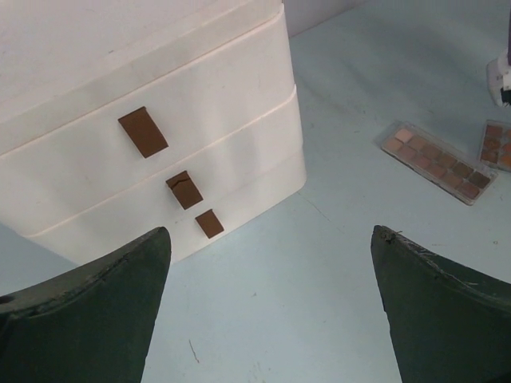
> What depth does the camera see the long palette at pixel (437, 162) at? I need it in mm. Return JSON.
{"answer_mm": 419}
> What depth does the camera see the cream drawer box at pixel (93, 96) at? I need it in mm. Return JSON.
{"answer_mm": 216}
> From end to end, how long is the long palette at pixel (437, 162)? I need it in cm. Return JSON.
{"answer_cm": 13.3}
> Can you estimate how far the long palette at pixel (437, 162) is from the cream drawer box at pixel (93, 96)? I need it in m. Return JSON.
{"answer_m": 0.375}
